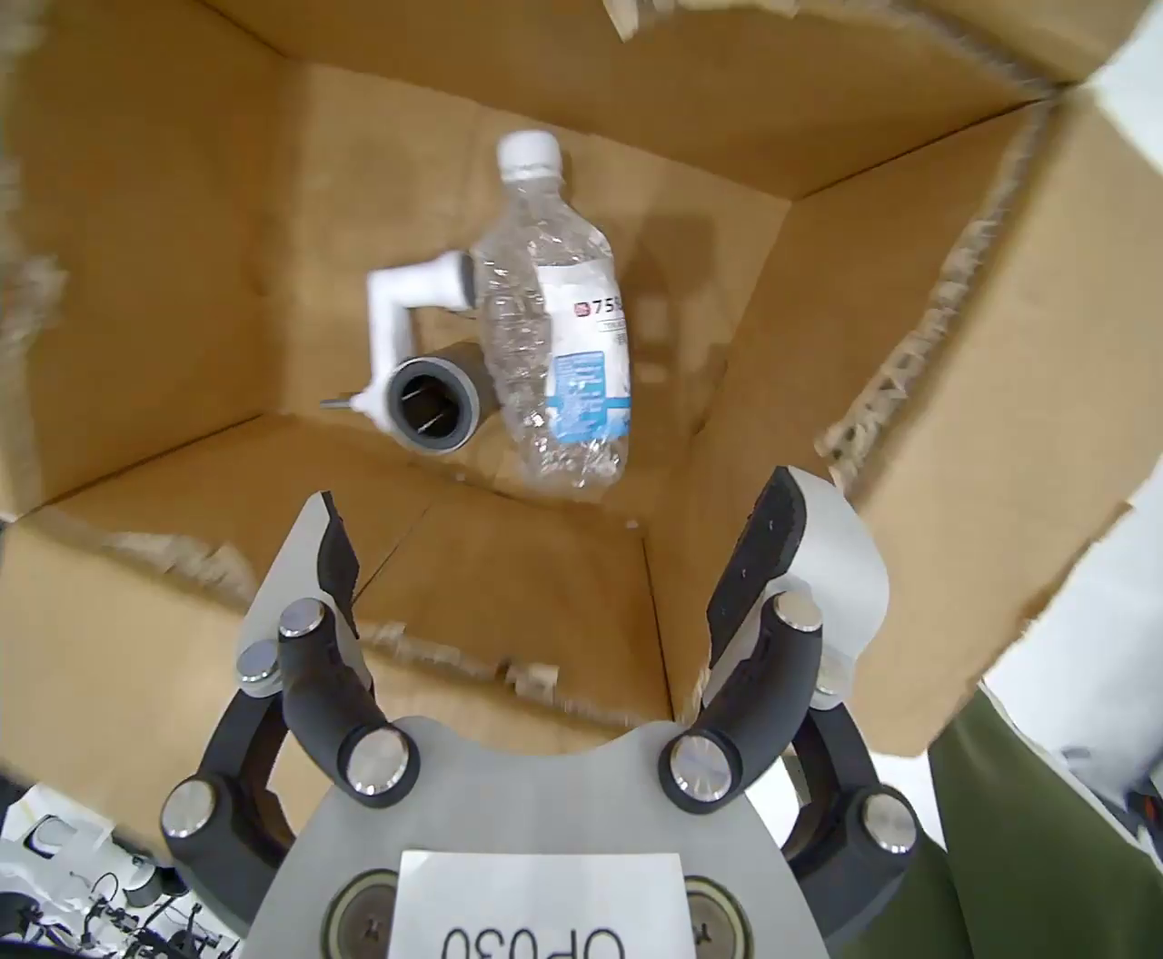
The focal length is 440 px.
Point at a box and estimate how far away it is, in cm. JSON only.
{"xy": [890, 251], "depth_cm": 13.0}
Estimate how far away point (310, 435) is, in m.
0.296
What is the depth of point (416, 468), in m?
0.302
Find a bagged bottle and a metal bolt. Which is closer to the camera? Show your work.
Bagged bottle: pixel (547, 288), depth ~ 21.2 cm
Metal bolt: pixel (700, 767), depth ~ 5.6 cm
Comparison: 5.6 < 21.2
Closer: metal bolt
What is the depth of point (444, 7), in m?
0.136
